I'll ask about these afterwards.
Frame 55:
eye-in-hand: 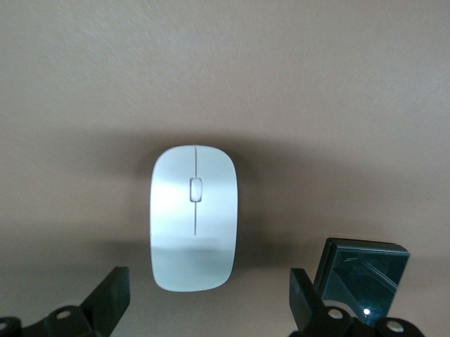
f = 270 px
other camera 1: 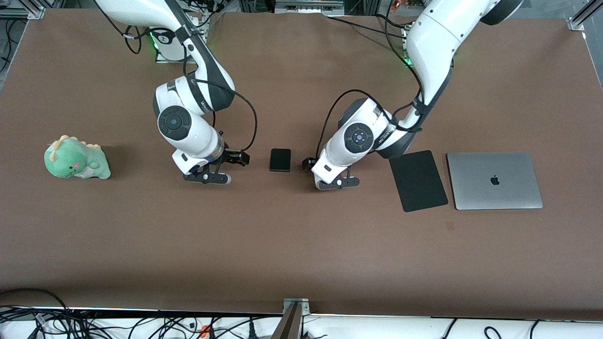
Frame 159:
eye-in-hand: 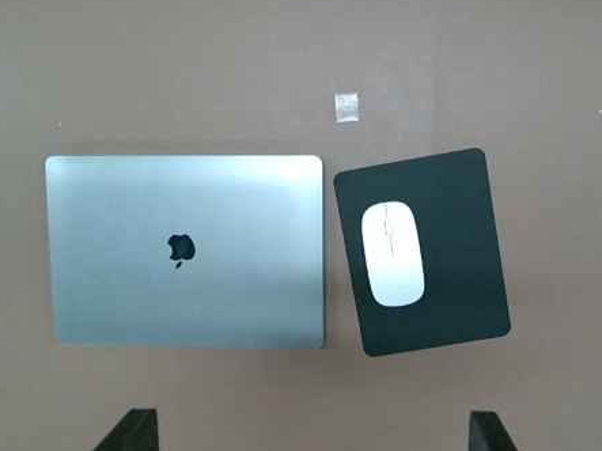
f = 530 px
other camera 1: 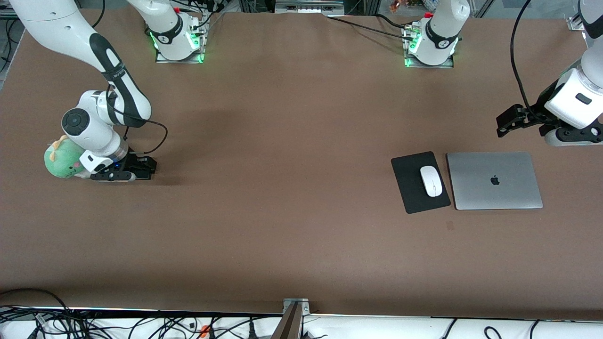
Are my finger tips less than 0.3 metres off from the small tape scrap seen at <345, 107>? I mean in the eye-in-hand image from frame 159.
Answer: No.
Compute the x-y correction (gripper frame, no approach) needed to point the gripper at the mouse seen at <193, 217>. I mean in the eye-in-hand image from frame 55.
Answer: 0.011 metres left and 0.032 metres up, roughly.
